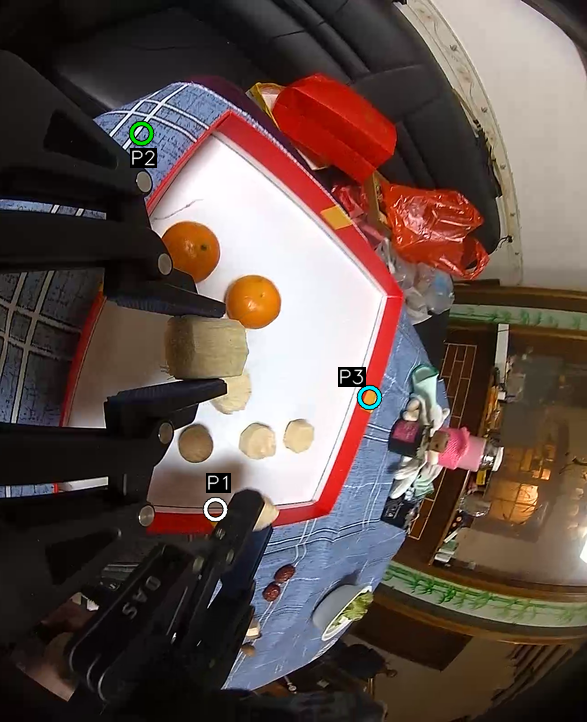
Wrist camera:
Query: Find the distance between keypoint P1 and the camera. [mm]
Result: Around 184 mm
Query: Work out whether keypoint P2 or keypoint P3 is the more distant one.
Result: Keypoint P3
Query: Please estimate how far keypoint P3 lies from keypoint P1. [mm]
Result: Around 188 mm
